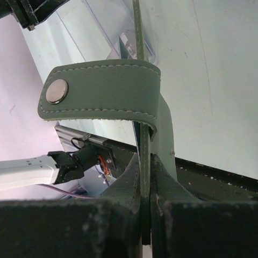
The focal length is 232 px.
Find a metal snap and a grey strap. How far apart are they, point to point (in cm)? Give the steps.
Metal snap: at (57, 91), depth ≈ 9.0 cm
Grey strap: at (101, 97), depth ≈ 8.7 cm
Gap in the image plane ≈ 1.8 cm
Depth gap = 9.0 − 8.7 = 0.3 cm
Straight-line distance = √(gap in the image plane² + depth gap²) = √(1.8² + 0.3²) = 1.8 cm
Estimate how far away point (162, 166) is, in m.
0.114
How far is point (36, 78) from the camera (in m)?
0.849
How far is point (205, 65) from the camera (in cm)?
30.7
